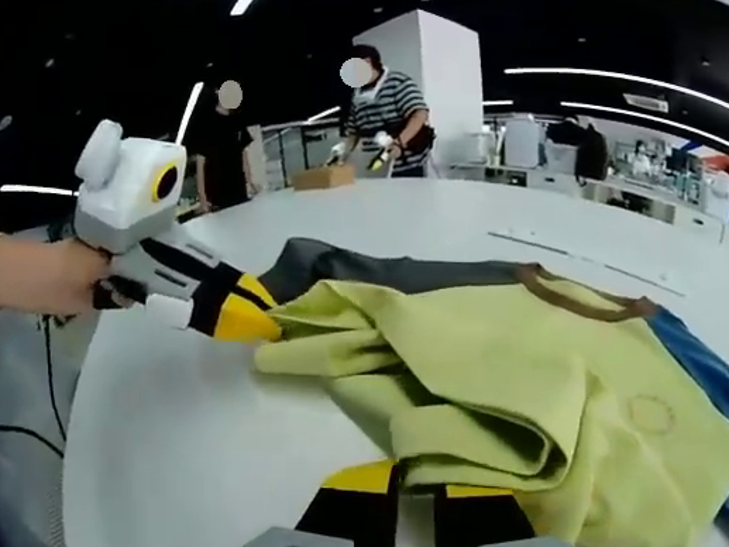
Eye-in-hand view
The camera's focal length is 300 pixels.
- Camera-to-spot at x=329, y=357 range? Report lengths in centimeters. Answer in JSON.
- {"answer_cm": 16.6}
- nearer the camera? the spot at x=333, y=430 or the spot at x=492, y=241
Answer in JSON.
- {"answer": "spot at x=333, y=430"}
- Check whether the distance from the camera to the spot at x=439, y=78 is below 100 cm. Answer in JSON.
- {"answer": false}
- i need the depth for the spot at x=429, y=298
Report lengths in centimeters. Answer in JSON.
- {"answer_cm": 24.0}
